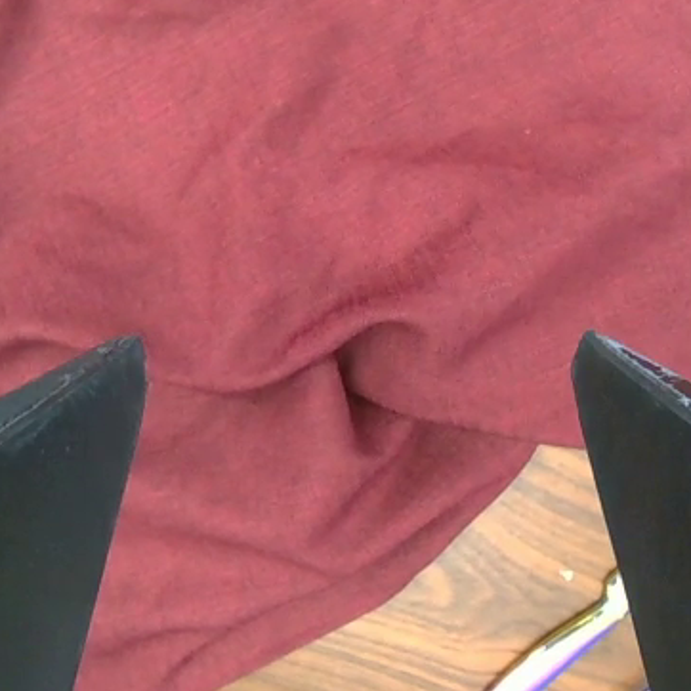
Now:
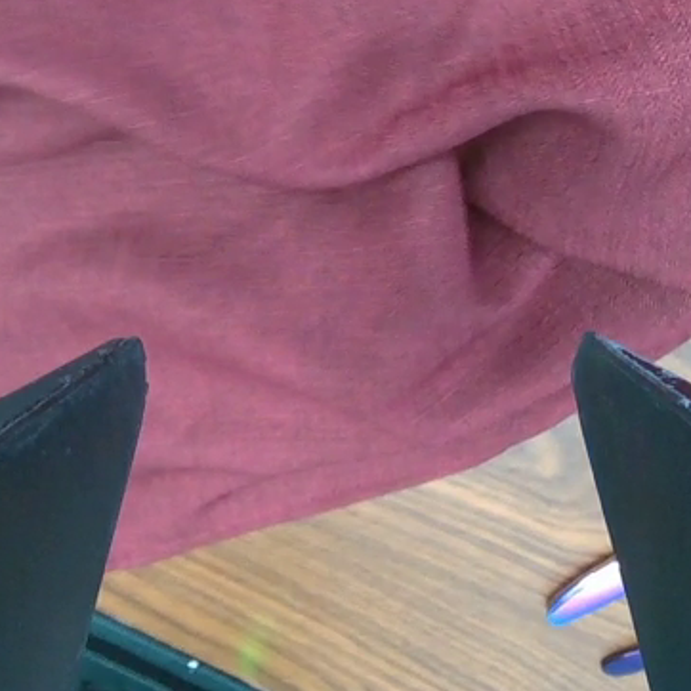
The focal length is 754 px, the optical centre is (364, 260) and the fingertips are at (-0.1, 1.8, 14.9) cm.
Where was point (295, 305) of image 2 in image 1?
[235, 477]
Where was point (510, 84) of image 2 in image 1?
[359, 310]
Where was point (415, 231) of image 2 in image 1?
[313, 411]
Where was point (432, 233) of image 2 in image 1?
[325, 411]
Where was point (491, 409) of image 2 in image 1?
[385, 540]
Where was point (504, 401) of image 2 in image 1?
[394, 533]
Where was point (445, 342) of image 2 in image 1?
[344, 488]
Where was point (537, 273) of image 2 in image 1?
[401, 434]
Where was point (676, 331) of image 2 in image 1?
[506, 467]
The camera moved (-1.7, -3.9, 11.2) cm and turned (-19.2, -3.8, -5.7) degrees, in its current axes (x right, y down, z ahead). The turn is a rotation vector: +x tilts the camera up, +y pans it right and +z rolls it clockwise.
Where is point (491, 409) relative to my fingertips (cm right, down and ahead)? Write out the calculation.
Match in image 1: (385, 540)
Lens distortion: small
Corrected for the turn = (385, 540) rotated by (19.2, 3.8, 5.7) degrees = (419, 279)
Shift in y = 279 - 409 = -130 px
Pixels from centre = 279 - 260 = 19 px
Depth = (focal length · move down - pixels from centre · move ahead) / shift = (754 · (-3.9) - 19 · 11.2) / (-130) = (-2940.6 - 212.8) / (-130) = -3153.4 / (-130) = 24.3 cm
Right of the camera = (x - centre x) · depth / focal length = (491 - 364) · 24.3 / 754 = 4.1 cm
Down from the camera = (y - centre y) · depth / focal length = (409 - 260) · 24.3 / 754 = 4.8 cm
From the fingertips = (right, down, depth) - fingertips = (4.1, 4.8, 24.3) - (-0.1, 1.8, 14.9) = (4.2, 3.0, 9.4) cm
Between the fingers? no
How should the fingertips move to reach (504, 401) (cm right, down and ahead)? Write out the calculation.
Match in image 1: (394, 533)
Lens distortion: small
Corrected for the turn = (394, 533) rotated by (19.2, 3.8, 5.7) degrees = (428, 274)
Shift in y = 274 - 401 = -127 px
Pixels from centre = 274 - 260 = 14 px
Depth = (focal length · move down - pixels from centre · move ahead) / shift = (754 · (-3.9) - 14 · 11.2) / (-127) = (-2940.6 - 156.8) / (-127) = -3097.4 / (-127) = 24.4 cm
Right of the camera = (x - centre x) · depth / focal length = (504 - 364) · 24.4 / 754 = 4.5 cm
Down from the camera = (y - centre y) · depth / focal length = (401 - 260) · 24.4 / 754 = 4.6 cm
From the fingertips = (right, down, depth) - fingertips = (4.5, 4.6, 24.4) - (-0.1, 1.8, 14.9) = (4.6, 2.8, 9.5) cm
Between the fingers? no
